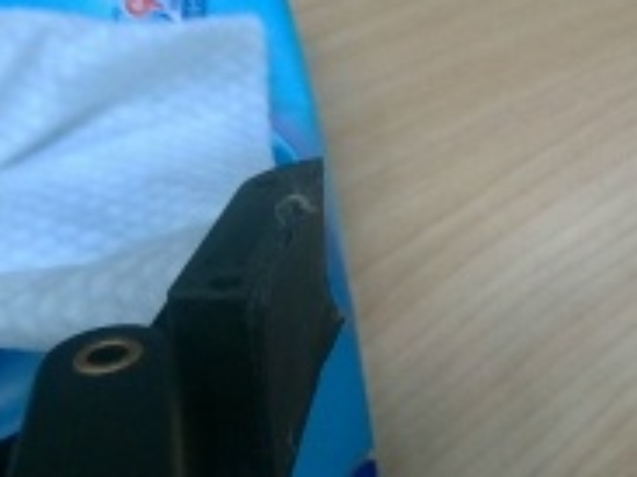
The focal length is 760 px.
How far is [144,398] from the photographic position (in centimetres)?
6.7

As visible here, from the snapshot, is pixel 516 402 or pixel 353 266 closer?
pixel 516 402

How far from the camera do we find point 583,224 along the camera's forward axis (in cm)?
20.0

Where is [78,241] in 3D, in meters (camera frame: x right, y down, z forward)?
(-0.041, 0.000, 0.140)

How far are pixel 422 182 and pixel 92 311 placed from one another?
128 millimetres

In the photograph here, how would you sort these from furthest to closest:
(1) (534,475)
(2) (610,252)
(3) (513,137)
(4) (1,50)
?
(3) (513,137)
(2) (610,252)
(1) (534,475)
(4) (1,50)

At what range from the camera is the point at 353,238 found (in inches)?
8.17

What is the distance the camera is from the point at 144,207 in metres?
0.143

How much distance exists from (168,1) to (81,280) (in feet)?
0.321

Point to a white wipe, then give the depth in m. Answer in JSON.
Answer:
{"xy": [64, 175], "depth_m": 0.148}

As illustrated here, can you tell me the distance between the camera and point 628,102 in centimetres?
22.1

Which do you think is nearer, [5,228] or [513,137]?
[5,228]

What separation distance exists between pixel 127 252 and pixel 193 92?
1.44 inches

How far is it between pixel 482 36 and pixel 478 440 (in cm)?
13.6

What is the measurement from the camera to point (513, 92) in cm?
22.9

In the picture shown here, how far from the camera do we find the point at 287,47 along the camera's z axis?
0.571ft

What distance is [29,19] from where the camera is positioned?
0.143m

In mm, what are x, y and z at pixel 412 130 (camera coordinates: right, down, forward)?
(29, -33, 226)
